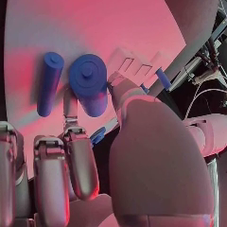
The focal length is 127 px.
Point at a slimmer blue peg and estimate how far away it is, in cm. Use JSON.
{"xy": [49, 81], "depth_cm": 8.4}
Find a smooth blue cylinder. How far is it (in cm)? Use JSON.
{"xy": [89, 83], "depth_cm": 11.1}
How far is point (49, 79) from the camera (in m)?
0.083
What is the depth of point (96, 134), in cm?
36.1
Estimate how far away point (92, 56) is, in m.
0.108
